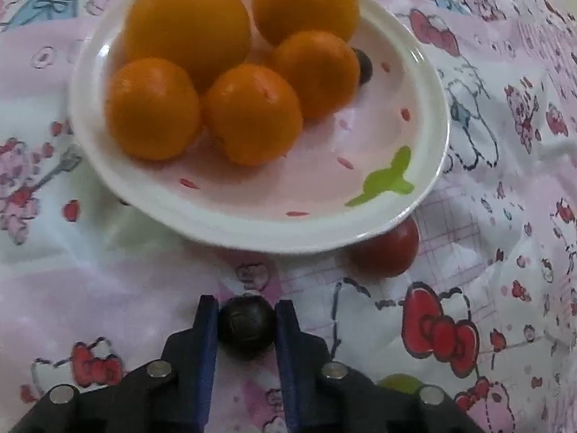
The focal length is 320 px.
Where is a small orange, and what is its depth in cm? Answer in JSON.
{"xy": [252, 111], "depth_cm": 12.0}
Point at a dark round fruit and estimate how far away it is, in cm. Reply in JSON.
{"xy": [247, 317], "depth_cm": 11.2}
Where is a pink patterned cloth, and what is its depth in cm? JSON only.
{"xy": [7, 277], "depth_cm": 11.4}
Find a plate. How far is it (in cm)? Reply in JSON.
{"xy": [357, 170], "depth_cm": 15.2}
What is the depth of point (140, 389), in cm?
6.9
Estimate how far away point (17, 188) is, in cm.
12.4
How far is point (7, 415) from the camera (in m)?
0.095
